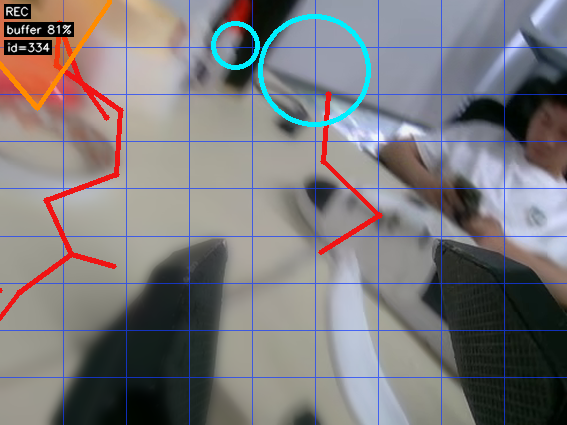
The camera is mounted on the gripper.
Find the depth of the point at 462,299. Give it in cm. It's roughly 8.9cm from the lens.
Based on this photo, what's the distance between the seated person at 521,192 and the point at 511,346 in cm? Close to 119.6cm.
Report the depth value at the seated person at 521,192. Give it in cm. 112.2cm or so.
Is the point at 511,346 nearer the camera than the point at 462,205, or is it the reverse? The point at 511,346 is nearer the lens.
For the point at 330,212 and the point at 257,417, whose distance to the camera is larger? Probably the point at 330,212.
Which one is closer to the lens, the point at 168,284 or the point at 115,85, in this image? The point at 168,284 sits closer.
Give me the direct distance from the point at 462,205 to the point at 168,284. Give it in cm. 102.3cm or so.
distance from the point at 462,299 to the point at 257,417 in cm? The distance is about 15.1cm.
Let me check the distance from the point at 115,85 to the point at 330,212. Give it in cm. Just about 20.0cm.
